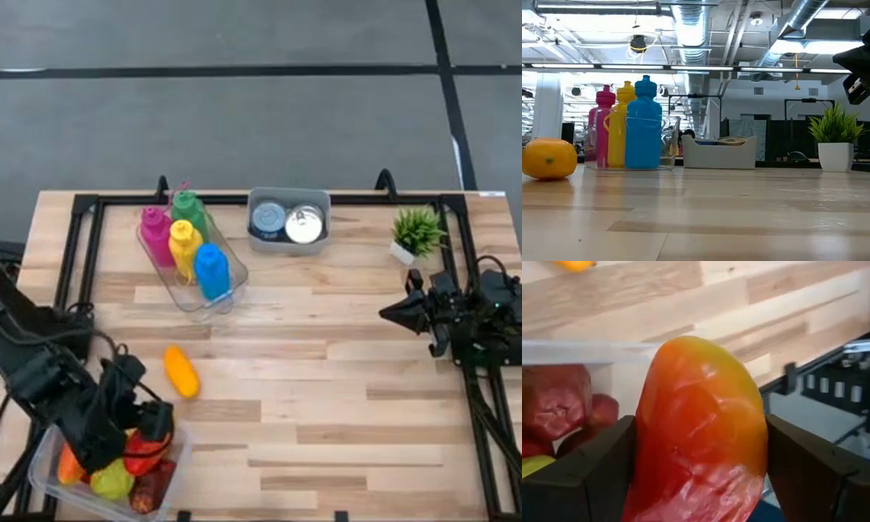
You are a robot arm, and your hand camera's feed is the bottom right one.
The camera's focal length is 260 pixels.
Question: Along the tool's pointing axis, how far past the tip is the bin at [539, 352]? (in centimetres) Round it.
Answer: 17 centimetres

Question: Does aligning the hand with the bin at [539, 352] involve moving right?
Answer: nope

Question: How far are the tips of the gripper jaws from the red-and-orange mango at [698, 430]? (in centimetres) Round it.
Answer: 2 centimetres

